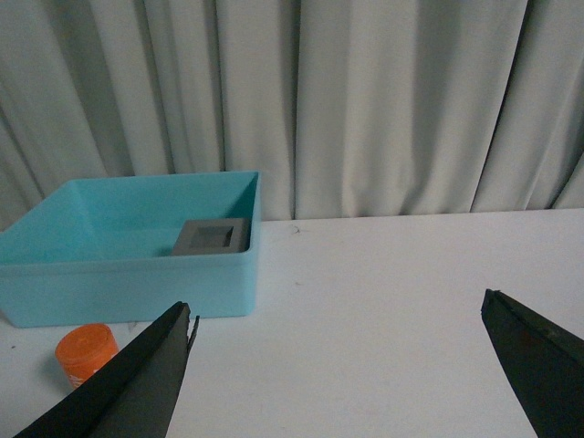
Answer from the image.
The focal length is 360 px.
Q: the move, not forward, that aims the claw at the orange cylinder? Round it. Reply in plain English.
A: To point right at the orange cylinder, I need to shift 7 inches left and 7 inches down.
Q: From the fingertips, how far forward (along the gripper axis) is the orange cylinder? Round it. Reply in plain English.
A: Projected onto the approach axis, the distance from the fingertips to the orange cylinder comes to 6 inches.
